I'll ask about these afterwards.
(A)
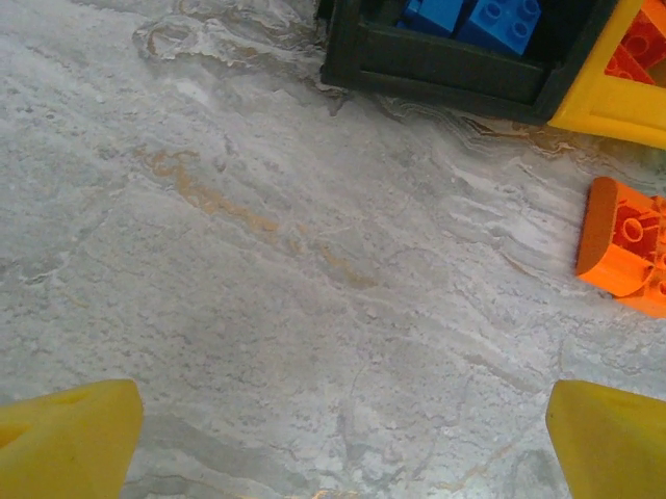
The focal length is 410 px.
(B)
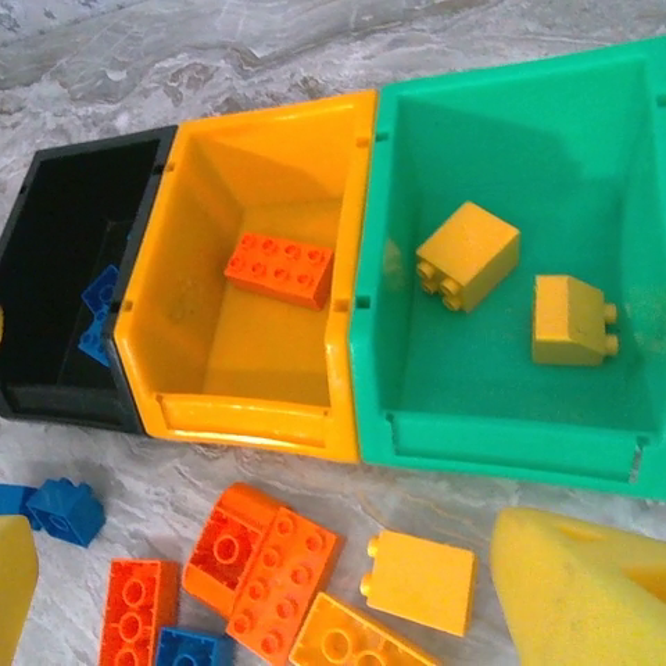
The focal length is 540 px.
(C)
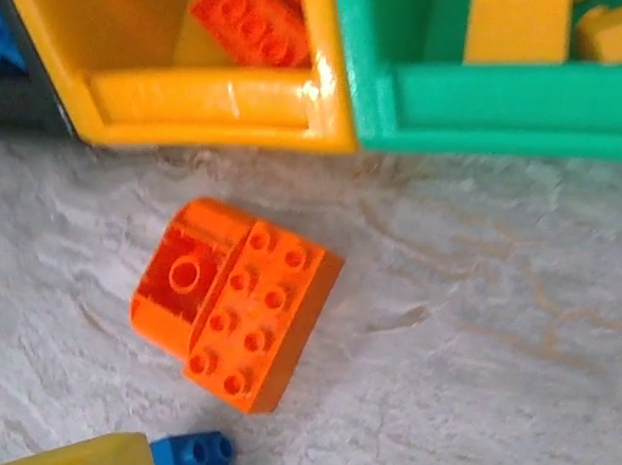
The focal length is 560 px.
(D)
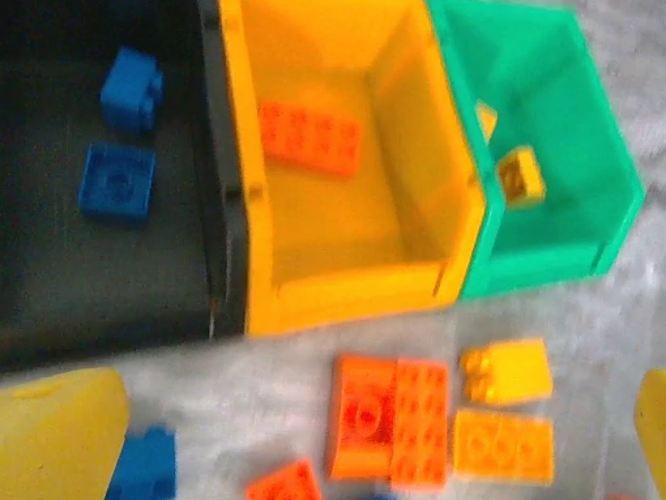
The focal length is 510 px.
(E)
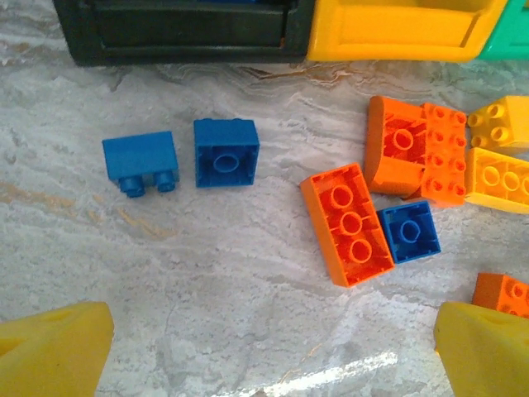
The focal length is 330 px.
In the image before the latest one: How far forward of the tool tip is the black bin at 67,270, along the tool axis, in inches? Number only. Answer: 5.7
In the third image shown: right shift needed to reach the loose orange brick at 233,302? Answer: no
